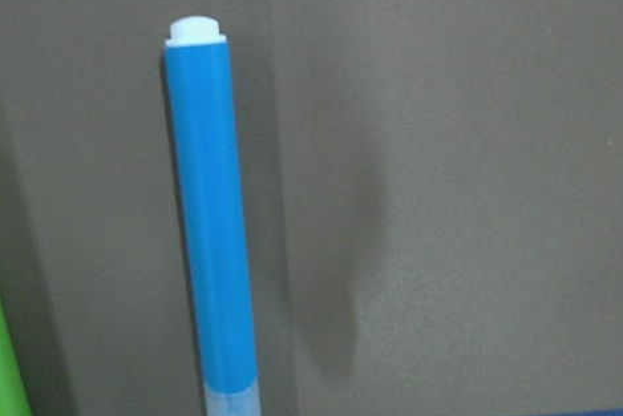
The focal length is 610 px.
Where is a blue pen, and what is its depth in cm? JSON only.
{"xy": [195, 48], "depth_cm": 14.6}
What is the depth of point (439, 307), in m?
0.179
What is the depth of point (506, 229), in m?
0.174
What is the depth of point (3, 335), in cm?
16.5
